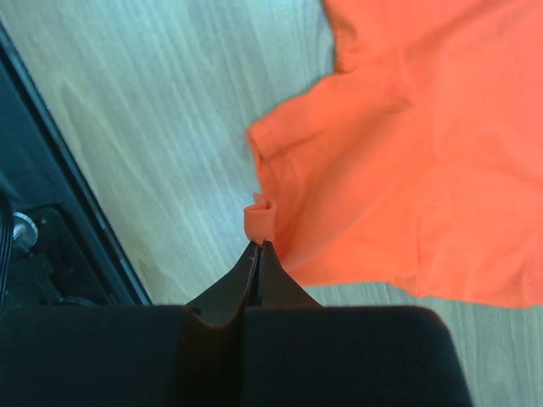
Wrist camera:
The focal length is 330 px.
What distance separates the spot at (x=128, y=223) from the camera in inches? 9.7 inches
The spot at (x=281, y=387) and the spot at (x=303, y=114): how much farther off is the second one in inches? 7.4 inches
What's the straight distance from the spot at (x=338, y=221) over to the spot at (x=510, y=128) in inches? 5.3 inches
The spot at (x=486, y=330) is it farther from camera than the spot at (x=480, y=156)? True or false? true
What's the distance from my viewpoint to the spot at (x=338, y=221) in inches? 9.1 inches
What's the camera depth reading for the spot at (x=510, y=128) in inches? 8.9 inches
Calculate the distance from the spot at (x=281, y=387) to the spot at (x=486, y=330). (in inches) 13.0 inches
